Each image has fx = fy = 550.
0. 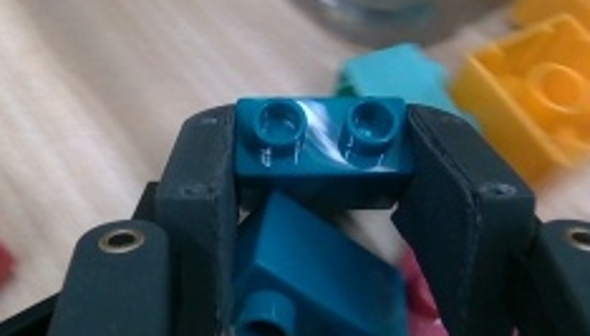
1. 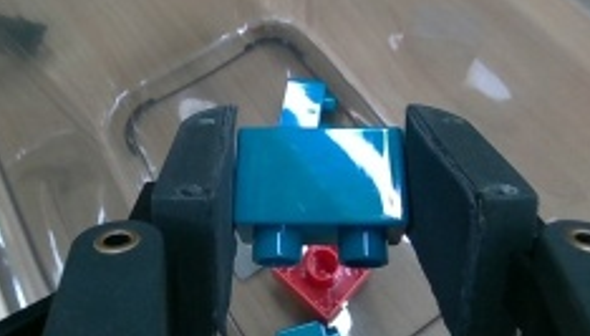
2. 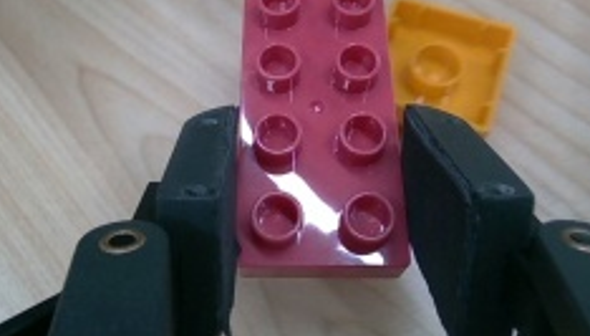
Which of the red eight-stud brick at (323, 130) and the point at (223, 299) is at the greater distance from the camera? red eight-stud brick at (323, 130)
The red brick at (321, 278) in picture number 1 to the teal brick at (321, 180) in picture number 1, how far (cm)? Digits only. 13.9
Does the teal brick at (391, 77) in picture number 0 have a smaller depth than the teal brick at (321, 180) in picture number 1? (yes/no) no
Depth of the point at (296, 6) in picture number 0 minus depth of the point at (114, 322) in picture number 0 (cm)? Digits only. 9.8
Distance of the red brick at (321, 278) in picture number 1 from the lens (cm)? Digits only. 22.9
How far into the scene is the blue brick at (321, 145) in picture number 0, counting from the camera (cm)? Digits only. 9.3
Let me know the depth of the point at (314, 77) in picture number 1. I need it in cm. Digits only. 28.8
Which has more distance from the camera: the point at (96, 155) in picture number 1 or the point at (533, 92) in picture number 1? point at (96, 155) in picture number 1
